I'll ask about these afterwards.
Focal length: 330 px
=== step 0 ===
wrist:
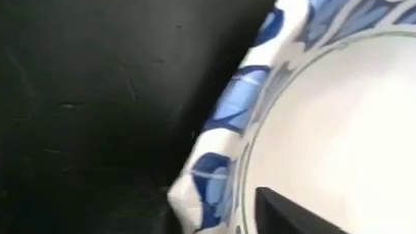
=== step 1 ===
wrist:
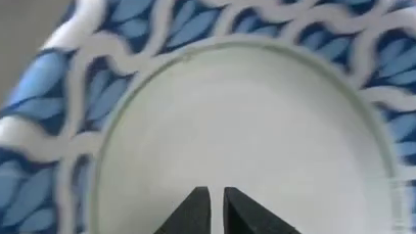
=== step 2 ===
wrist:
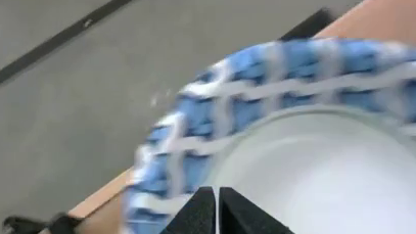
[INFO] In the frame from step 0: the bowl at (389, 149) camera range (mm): 129
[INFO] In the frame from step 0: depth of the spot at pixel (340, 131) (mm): 124
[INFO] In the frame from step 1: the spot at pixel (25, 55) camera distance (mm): 1239
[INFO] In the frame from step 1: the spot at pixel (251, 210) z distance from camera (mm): 84
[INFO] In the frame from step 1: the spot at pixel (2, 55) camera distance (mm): 1236
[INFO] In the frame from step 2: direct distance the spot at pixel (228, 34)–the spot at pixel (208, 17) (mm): 136
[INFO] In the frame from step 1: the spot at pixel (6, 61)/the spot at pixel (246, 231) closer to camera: spot at pixel (246, 231)
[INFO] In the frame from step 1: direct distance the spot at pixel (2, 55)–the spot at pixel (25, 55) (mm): 89
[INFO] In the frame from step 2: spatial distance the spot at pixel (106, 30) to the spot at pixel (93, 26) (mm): 72
